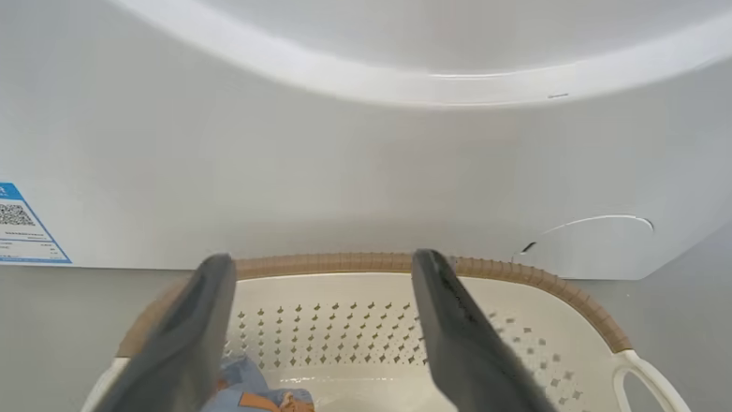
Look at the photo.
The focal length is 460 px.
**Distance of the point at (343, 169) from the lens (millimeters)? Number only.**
277

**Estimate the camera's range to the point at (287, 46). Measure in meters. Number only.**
0.210

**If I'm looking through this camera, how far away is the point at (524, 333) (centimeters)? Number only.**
31.1

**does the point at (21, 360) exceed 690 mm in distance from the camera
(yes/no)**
No.

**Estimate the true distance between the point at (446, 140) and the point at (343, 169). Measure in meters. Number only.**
0.063

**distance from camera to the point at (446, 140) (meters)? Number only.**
0.266

